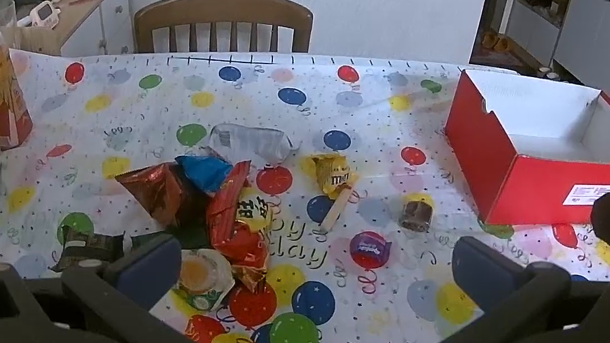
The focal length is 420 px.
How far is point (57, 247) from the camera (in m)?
0.373
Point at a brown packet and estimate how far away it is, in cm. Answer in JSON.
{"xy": [154, 192], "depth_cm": 41.0}
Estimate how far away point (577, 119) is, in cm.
62.1
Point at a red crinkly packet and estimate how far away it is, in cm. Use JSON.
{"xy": [238, 225], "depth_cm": 36.3}
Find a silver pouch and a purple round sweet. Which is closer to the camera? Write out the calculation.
Silver pouch: at (249, 141), depth ≈ 52.0 cm
Purple round sweet: at (369, 247), depth ≈ 42.6 cm
Compare the depths: 42.6 < 52.0
Closer: purple round sweet
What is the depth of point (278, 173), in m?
0.513
